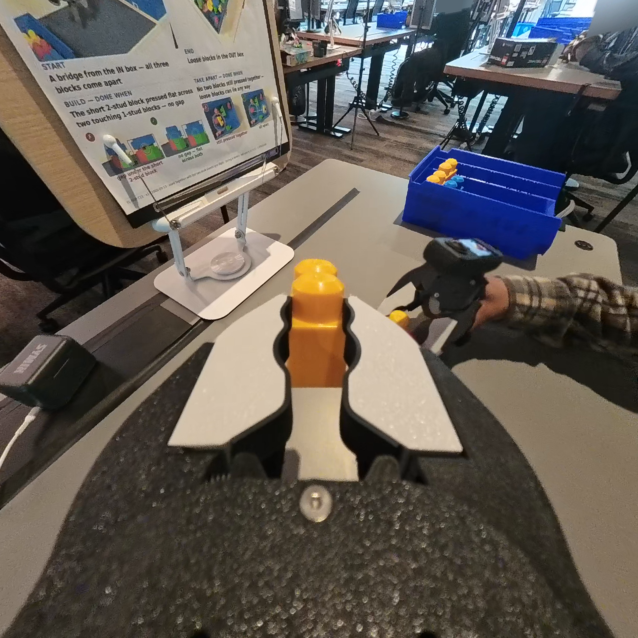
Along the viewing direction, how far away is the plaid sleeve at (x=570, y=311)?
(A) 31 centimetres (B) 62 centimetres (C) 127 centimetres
A
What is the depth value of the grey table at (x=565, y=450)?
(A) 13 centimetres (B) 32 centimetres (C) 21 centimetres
B
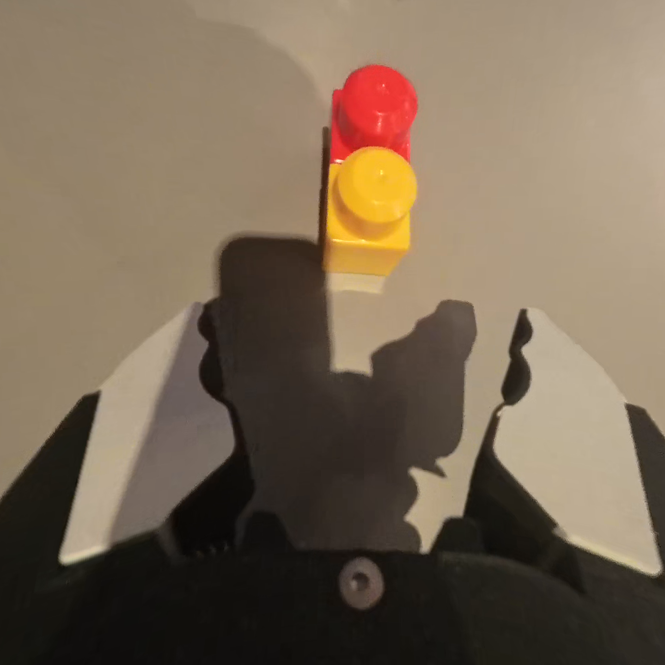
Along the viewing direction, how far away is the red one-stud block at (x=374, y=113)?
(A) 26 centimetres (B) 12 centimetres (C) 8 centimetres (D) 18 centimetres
B
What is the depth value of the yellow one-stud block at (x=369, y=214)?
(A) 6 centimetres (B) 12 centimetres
B
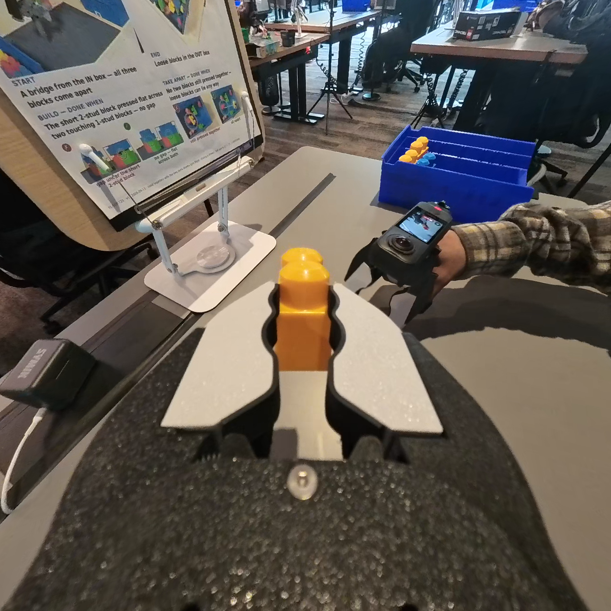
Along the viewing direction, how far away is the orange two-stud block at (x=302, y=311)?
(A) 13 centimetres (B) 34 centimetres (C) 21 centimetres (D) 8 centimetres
A
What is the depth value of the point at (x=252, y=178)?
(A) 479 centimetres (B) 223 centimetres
B
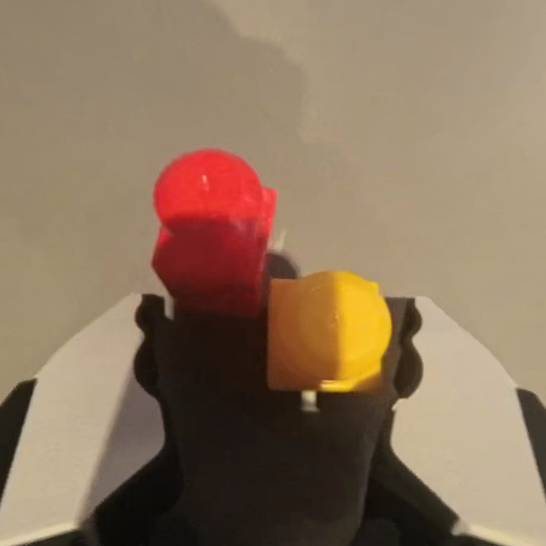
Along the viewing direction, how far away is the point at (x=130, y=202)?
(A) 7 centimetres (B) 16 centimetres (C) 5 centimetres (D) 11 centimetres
B
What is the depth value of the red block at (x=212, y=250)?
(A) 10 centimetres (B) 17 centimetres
A
